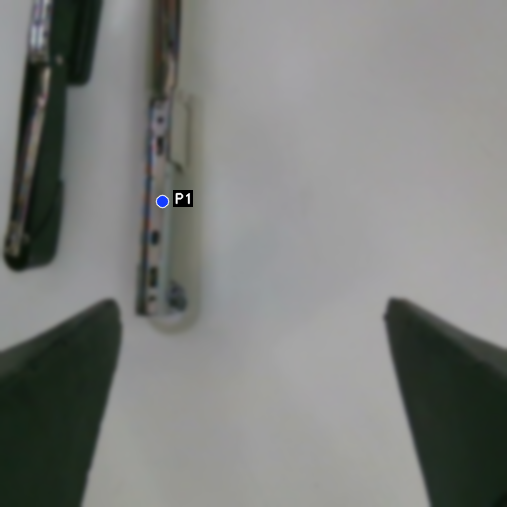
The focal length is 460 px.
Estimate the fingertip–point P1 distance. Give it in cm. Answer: 14.4
